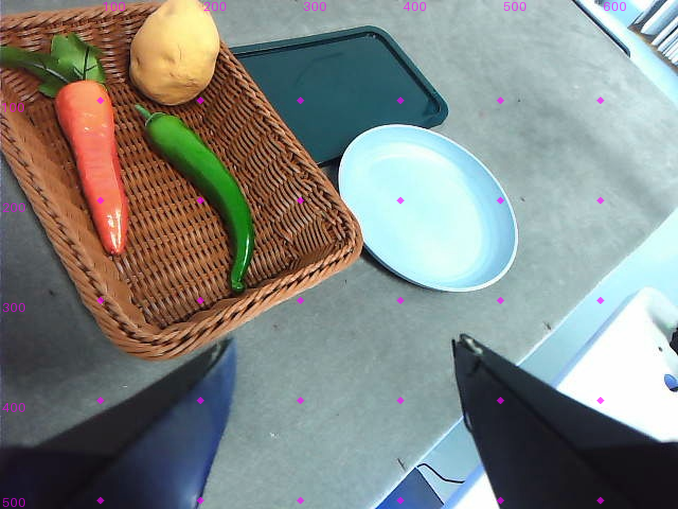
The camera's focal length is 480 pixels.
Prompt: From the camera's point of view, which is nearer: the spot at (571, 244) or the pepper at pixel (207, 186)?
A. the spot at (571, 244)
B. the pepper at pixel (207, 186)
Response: B. the pepper at pixel (207, 186)

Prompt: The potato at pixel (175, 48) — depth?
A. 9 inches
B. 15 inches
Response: B. 15 inches

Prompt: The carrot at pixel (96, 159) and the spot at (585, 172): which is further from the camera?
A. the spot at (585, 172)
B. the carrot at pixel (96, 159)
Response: A. the spot at (585, 172)

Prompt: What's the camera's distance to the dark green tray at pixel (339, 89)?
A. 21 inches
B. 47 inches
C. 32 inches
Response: A. 21 inches

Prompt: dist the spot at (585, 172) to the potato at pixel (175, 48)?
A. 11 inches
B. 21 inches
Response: B. 21 inches

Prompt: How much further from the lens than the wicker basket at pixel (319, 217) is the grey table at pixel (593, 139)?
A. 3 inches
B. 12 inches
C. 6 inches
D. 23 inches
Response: B. 12 inches

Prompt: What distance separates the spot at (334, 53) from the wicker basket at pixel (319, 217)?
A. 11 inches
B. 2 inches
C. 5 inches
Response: A. 11 inches

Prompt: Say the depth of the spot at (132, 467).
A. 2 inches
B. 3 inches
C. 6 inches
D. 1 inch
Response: B. 3 inches

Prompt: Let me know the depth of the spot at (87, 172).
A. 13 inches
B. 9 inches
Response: A. 13 inches

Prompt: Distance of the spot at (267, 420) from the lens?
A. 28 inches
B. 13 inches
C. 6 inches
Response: B. 13 inches

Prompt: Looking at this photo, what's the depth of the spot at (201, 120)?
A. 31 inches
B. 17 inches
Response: B. 17 inches

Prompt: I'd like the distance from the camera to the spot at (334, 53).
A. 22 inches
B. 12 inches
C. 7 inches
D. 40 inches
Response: A. 22 inches

